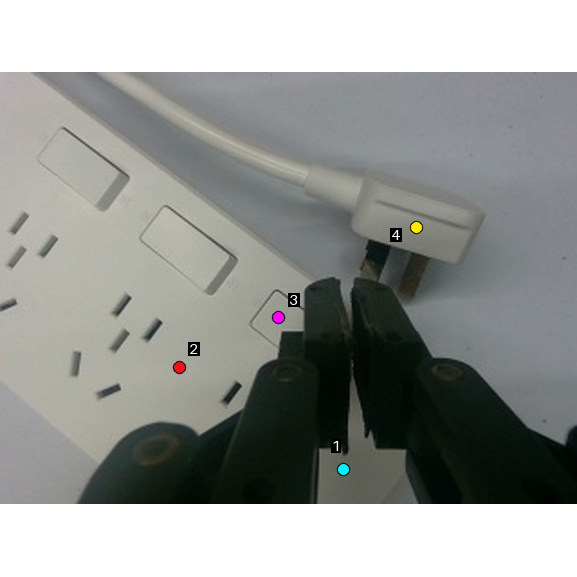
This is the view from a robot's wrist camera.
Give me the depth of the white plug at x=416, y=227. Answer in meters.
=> Estimated at 0.106 m.
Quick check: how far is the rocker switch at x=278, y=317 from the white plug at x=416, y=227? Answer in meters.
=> Somewhere around 0.047 m.
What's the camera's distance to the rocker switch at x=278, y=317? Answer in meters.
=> Its depth is about 0.117 m.
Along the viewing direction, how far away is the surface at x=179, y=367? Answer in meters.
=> The camera is 0.121 m from the surface at x=179, y=367.
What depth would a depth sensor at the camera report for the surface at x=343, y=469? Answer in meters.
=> The depth is 0.113 m.
